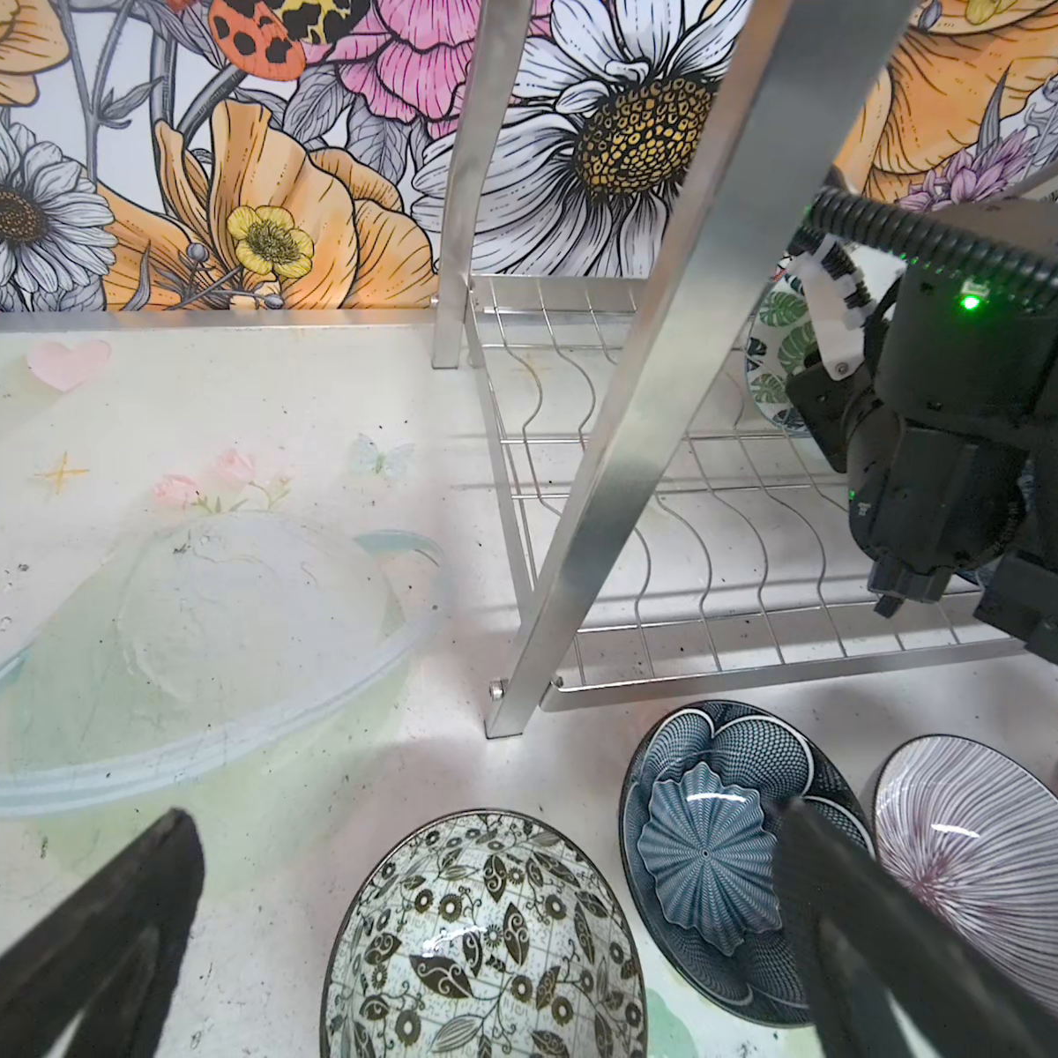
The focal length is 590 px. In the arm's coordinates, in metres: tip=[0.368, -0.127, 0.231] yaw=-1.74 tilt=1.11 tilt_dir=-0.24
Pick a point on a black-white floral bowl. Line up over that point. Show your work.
Black-white floral bowl: pixel (481, 953)
Where the gripper would land: (425, 939)
Error right in the picture ≈ 0.025 m
Error up in the picture ≈ -0.006 m
Picture right, in the arm's axes = (cos(yaw), sin(yaw)) = (cos(-1.74), sin(-1.74)) = (-0.168, -0.986)
Picture up, in the arm's axes = (-sin(yaw), cos(yaw)) = (0.986, -0.168)
Move = error right × picture right + error up × picture up = 0.025 × (-0.168, -0.986) + (-0.006) × (0.986, -0.168) = (-0.010, -0.024) m
Target = tip + move = (0.368, -0.127) + (-0.010, -0.024) = (0.358, -0.151) m
Distance to move = √((-0.010)² + (-0.024)²) = 0.026 m
Lined up before moving (within 0.02 m)? 0.026 ≥ 0.02, so no
